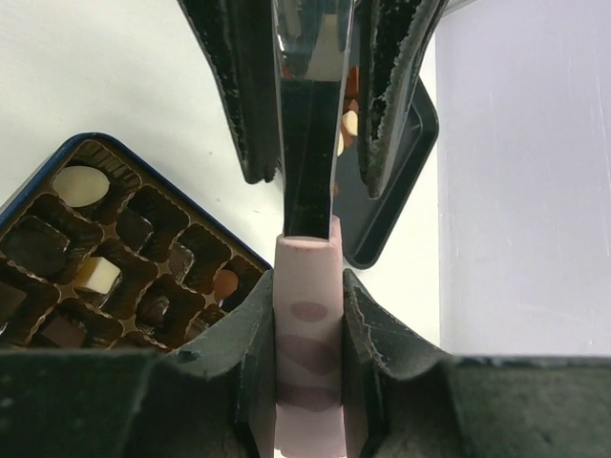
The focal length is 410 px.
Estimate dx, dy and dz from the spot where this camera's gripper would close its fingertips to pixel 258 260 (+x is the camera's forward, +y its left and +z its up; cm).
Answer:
(18.1, 3.9, -0.8)

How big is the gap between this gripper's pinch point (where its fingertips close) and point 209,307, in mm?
178

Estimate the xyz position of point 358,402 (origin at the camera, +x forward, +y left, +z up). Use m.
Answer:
(0.074, -0.010, -0.031)

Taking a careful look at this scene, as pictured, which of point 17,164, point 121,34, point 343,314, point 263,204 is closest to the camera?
point 343,314

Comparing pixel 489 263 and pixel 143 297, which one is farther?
pixel 489 263

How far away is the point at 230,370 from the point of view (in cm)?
6.2

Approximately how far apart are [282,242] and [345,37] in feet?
0.166

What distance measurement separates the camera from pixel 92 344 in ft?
0.861

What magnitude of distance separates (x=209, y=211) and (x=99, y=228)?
122 millimetres

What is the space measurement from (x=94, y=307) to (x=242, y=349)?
0.215m

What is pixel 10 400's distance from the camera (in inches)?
1.28

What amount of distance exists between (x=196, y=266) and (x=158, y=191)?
7.2 cm

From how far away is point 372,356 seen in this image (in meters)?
0.072

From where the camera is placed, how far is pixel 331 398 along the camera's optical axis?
110mm

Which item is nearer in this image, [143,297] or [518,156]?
[143,297]

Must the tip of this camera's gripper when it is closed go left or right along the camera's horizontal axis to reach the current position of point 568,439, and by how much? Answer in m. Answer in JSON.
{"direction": "right", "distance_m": 0.017}

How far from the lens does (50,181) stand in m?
0.237

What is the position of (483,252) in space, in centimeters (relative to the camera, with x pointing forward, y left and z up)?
(63.4, -27.7, -3.6)

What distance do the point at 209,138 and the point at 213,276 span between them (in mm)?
135

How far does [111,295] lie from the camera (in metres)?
0.272

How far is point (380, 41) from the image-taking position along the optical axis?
0.077m

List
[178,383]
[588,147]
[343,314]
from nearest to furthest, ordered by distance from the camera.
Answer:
[178,383] < [343,314] < [588,147]

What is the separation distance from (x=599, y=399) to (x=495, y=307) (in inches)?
25.21

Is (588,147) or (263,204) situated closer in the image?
(263,204)

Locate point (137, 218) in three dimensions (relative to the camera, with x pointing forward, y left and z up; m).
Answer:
(0.307, 0.123, 0.008)

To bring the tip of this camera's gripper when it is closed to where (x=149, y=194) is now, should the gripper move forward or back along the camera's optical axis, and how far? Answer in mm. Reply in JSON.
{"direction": "forward", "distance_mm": 138}

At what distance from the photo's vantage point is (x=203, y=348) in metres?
0.078
